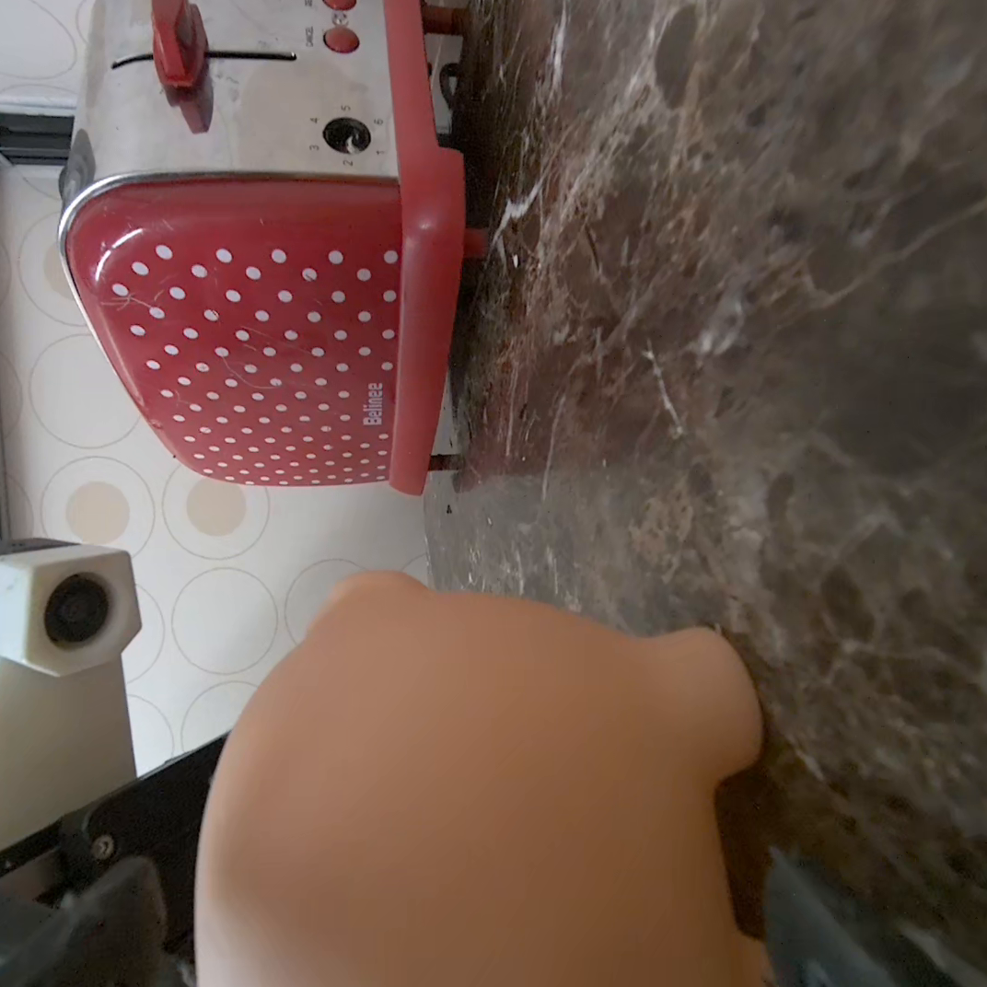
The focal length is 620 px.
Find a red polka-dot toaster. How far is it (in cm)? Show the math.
Position in the image: (260, 182)
Opposite edges: (60, 239), (465, 239)
Apparent size = 465 - 60 = 405 px
Physical size ≈ 17.4 cm
Depth = focal length × physical size / apparent size = 620 × 17.4 / 405 = 26.6 cm
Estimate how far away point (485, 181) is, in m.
0.285
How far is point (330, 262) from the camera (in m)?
0.272
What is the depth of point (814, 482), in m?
0.096
